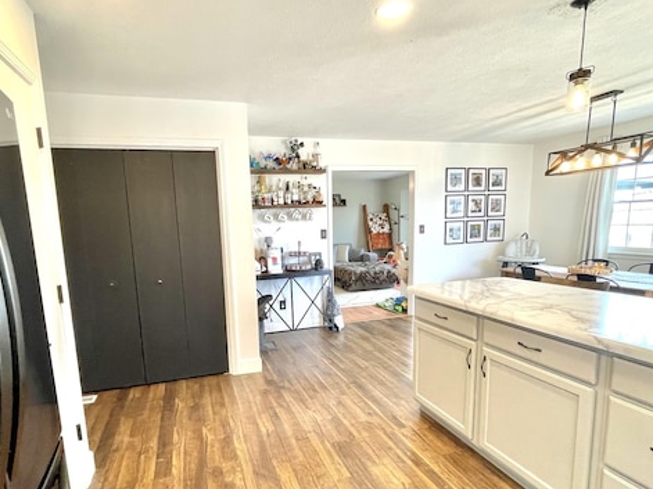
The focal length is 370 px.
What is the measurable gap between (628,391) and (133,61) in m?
2.92

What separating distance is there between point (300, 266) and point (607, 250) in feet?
13.0

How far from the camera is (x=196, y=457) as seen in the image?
1966 mm

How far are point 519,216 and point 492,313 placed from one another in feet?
15.2

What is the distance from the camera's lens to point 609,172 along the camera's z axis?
16.4ft

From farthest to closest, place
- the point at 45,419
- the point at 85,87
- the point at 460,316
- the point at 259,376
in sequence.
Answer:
the point at 259,376, the point at 85,87, the point at 460,316, the point at 45,419

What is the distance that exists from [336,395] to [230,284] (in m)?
1.27

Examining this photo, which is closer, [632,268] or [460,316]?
[460,316]

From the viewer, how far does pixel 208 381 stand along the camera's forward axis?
2991 mm

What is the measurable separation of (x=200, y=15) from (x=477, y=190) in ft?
15.4

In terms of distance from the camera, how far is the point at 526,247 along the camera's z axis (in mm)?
5661

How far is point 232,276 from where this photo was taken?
10.1 feet

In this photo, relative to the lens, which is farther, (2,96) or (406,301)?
(406,301)

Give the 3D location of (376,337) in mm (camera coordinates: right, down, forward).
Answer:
(552, 1085, 4213)

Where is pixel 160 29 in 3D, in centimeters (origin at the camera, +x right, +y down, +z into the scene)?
(-88, -111, 192)

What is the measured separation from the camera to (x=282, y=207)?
14.4ft

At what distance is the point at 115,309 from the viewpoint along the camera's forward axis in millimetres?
2780

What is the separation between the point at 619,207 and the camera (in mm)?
5044

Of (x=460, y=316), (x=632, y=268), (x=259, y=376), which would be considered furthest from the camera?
(x=632, y=268)

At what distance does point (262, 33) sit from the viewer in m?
2.06

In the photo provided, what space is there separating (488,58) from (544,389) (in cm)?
211

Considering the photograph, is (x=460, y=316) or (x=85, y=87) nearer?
(x=460, y=316)

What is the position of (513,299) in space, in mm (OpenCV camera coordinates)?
(990, 310, 2066)
